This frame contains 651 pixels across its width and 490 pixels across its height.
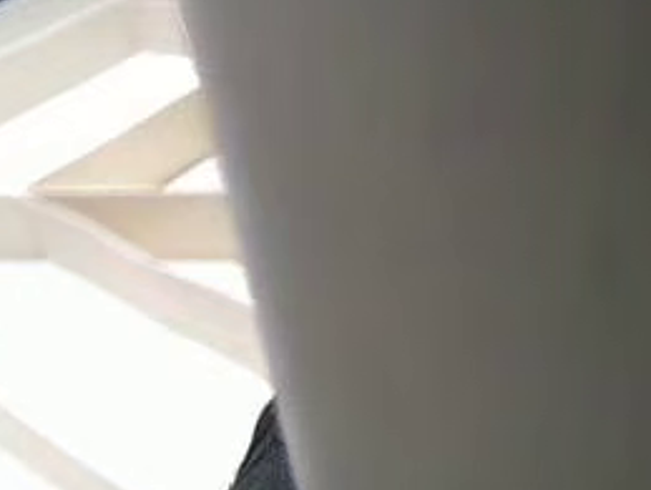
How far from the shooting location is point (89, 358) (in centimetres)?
31.7

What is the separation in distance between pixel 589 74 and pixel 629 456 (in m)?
0.019

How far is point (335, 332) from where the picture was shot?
0.051 meters

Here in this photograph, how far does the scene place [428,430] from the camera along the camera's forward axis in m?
0.050

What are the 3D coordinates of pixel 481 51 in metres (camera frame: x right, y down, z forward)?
(0.006, -0.008, 0.039)

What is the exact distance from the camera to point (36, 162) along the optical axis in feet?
1.349

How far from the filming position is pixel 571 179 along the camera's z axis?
0.041 meters

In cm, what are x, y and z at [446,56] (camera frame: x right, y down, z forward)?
(0.5, -0.7, 4.0)

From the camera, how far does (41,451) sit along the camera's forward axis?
0.289 meters

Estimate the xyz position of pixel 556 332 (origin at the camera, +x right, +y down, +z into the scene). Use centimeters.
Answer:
(1.0, 0.4, 4.5)

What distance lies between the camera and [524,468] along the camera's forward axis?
1.93 inches

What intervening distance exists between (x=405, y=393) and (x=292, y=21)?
1.9 centimetres

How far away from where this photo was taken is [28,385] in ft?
1.021

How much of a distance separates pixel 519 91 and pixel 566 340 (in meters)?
0.012

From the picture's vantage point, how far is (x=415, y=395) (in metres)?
0.050
